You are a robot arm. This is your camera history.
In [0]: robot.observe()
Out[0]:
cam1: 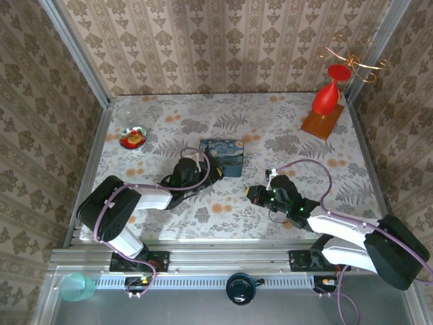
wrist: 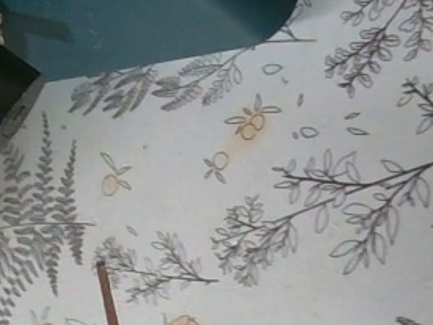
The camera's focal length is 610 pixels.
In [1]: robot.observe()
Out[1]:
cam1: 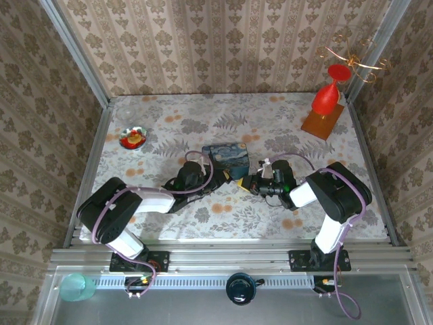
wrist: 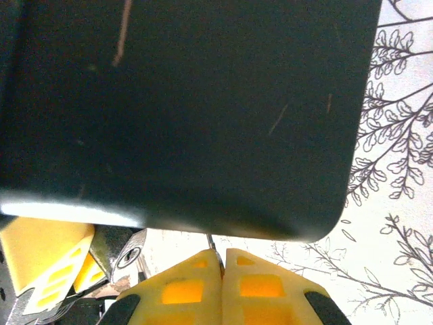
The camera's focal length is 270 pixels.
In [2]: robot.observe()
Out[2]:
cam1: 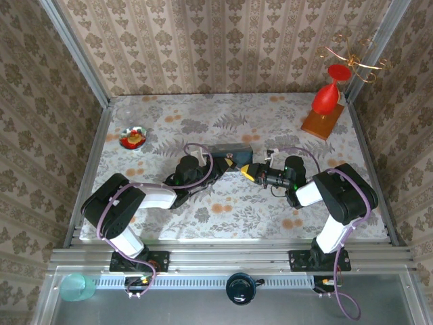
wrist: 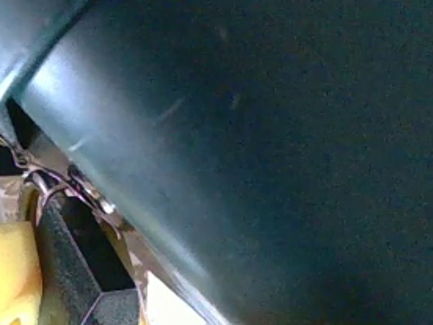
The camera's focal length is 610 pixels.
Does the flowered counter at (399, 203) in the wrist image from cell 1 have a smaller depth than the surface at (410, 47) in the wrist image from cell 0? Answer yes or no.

Yes

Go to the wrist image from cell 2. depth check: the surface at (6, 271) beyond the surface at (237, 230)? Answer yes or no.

Yes

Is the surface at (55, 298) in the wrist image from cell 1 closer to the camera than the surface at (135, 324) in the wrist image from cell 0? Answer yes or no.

Yes

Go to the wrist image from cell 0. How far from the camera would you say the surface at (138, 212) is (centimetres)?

20.8 cm

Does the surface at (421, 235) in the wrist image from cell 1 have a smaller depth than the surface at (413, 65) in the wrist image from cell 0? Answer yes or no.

Yes

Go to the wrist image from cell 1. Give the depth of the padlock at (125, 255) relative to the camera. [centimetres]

10.4 cm

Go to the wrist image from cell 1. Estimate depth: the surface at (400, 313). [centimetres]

7.3 cm

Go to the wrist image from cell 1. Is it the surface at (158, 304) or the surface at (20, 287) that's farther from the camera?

The surface at (20, 287)

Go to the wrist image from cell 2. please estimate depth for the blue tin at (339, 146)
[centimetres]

4.9 cm

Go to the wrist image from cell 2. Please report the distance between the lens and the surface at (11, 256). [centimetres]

11.7 cm

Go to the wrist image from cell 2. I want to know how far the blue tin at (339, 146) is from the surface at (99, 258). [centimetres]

6.8 cm

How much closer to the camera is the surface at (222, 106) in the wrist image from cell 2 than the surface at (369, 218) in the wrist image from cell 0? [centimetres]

10.6 cm

